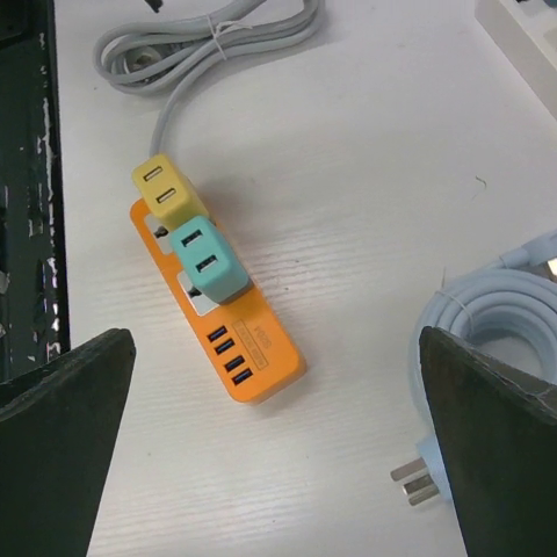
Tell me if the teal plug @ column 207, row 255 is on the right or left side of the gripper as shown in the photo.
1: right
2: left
2
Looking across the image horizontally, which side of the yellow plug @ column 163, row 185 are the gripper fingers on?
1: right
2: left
1
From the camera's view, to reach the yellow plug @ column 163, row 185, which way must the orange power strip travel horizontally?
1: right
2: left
2
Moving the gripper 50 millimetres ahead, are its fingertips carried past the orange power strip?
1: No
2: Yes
1
